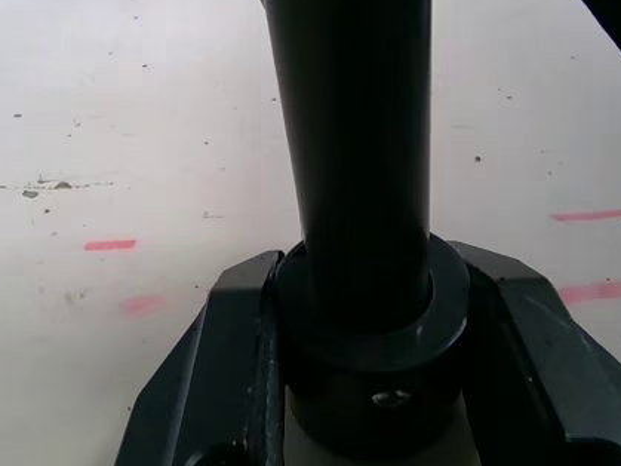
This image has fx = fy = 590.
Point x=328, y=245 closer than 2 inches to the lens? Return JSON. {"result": false}
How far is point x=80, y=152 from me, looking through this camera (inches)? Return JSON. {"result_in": 5.8}
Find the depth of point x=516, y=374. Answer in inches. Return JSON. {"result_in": 2.6}
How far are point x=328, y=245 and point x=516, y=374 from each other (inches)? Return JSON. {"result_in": 1.0}
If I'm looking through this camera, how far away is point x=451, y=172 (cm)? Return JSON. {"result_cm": 13.0}
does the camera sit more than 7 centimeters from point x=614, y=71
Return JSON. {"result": true}
